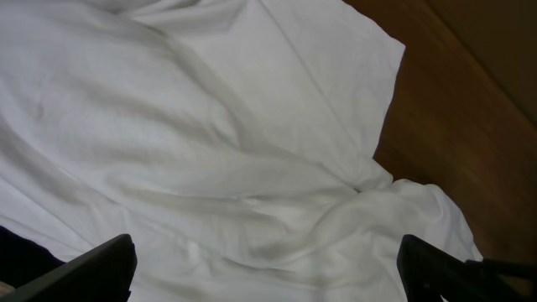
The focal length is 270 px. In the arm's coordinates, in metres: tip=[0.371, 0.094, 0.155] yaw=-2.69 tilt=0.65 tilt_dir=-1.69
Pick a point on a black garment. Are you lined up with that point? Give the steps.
Black garment: at (28, 261)
Going straight down, the gripper lands at: (197, 201)
Offset right in the picture ≈ -0.117 m
Offset up in the picture ≈ -0.038 m
Picture right, in the arm's axes = (cos(yaw), sin(yaw)) = (cos(-2.69), sin(-2.69)) = (-0.900, -0.436)
Picture up, in the arm's axes = (-sin(yaw), cos(yaw)) = (0.436, -0.900)
Move = offset right × picture right + offset up × picture up = -0.117 × (-0.900, -0.436) + (-0.038) × (0.436, -0.900) = (0.089, 0.085) m
Goal = tip + move = (0.371, 0.094) + (0.089, 0.085) = (0.460, 0.179) m
Distance to move = √(0.089² + 0.085²) = 0.123 m
Lined up (within 0.02 m)? 0.123 ≥ 0.02, so no
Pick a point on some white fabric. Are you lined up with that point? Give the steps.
White fabric: at (204, 174)
Going straight down, the gripper lands at: (197, 201)
Offset right in the picture ≈ 0.004 m
Offset up in the picture ≈ 0.025 m
Picture right, in the arm's axes = (cos(yaw), sin(yaw)) = (cos(-2.69), sin(-2.69)) = (-0.900, -0.436)
Picture up, in the arm's axes = (-sin(yaw), cos(yaw)) = (0.436, -0.900)
Move = offset right × picture right + offset up × picture up = 0.004 × (-0.900, -0.436) + 0.025 × (0.436, -0.900) = (0.007, -0.024) m
Goal = tip + move = (0.371, 0.094) + (0.007, -0.024) = (0.378, 0.070) m
Distance to move = √(0.007² + (-0.024)²) = 0.025 m
Lined up (within 0.02 m)? 0.025 ≥ 0.02, so no
